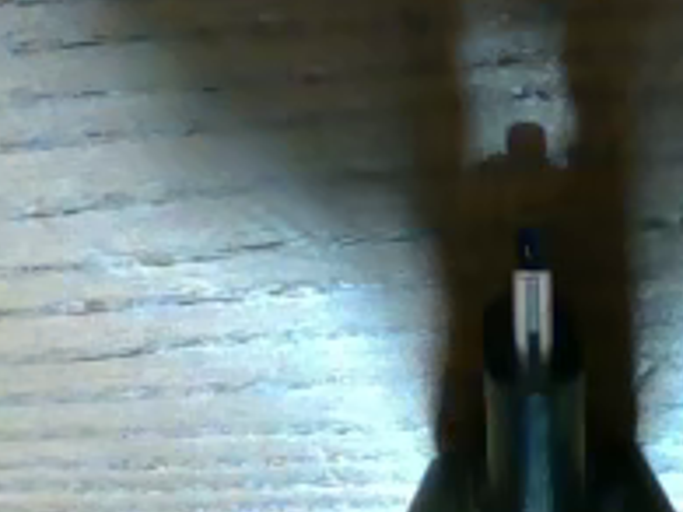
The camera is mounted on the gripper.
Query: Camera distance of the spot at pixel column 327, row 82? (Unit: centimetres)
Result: 6.8 cm
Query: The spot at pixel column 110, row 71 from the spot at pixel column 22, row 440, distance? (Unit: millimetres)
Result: 40 mm
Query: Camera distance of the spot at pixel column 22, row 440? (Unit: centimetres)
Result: 9.9 cm
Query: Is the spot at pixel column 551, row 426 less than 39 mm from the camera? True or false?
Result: false
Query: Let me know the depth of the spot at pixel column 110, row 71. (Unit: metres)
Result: 0.070 m
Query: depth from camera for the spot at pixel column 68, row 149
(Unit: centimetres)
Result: 7.5 cm
